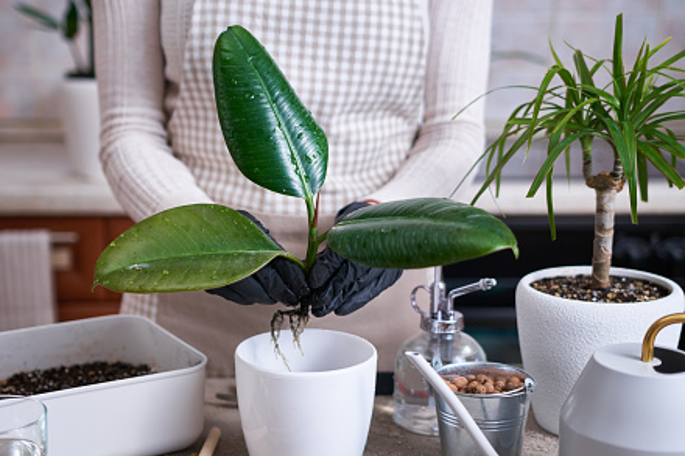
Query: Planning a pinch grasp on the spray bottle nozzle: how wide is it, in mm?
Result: 80 mm.
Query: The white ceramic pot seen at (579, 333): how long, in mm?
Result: 162 mm.
